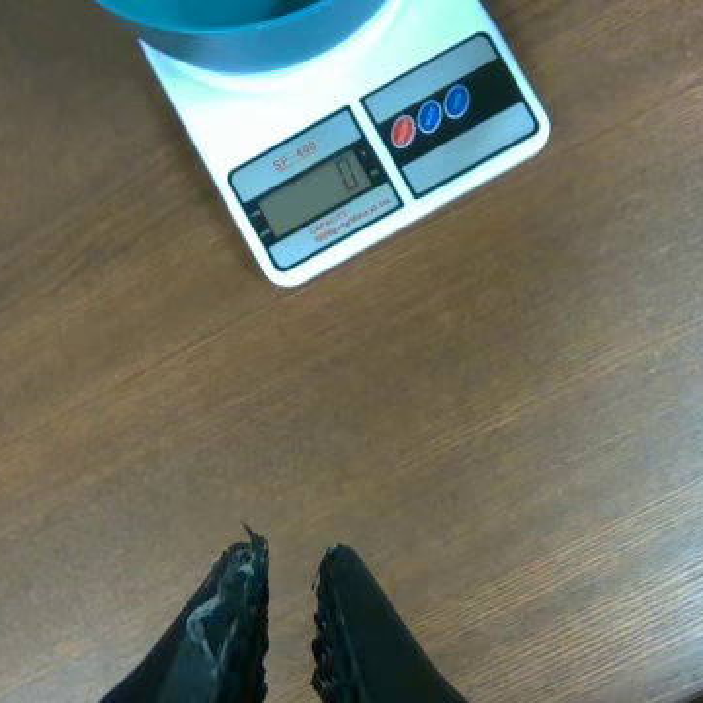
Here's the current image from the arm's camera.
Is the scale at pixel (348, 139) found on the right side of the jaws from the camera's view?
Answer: Yes.
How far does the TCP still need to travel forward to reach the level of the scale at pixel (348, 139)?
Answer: It's 24.6 cm.
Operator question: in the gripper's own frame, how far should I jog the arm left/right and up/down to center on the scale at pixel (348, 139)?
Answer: Move 2.1 cm right and 3.0 cm up.
